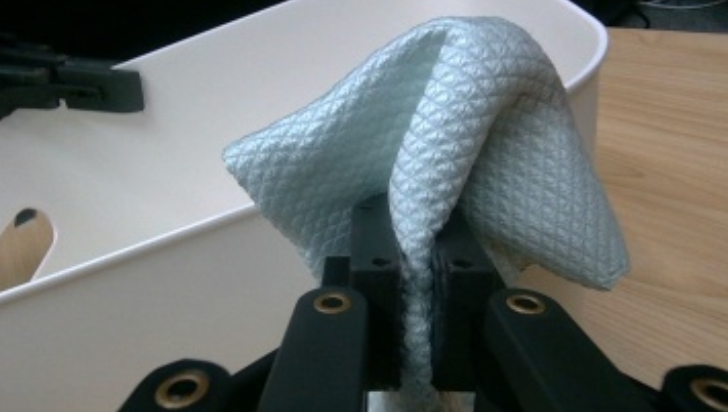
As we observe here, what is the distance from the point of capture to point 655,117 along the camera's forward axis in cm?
30.6

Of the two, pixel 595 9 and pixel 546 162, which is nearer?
pixel 546 162

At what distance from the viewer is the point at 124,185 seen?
0.910 feet

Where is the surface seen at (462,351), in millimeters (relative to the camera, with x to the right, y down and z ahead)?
(17, 25, 77)

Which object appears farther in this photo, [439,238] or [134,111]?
[134,111]

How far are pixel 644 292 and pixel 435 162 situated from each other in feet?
0.598

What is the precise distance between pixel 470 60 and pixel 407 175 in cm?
2.5

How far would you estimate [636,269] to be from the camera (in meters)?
0.224

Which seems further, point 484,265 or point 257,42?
point 257,42

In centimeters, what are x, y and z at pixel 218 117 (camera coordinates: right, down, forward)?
(-8.7, -5.3, 26.7)

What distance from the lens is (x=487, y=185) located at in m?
0.099

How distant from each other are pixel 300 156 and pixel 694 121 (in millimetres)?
307

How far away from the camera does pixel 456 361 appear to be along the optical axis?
0.078 meters

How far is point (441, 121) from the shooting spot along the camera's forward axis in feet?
0.281

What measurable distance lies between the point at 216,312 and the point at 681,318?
199mm

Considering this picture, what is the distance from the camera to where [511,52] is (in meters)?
0.085

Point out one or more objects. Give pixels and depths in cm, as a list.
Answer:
- cloth (478, 144): 8.8 cm

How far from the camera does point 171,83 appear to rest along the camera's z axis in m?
0.253
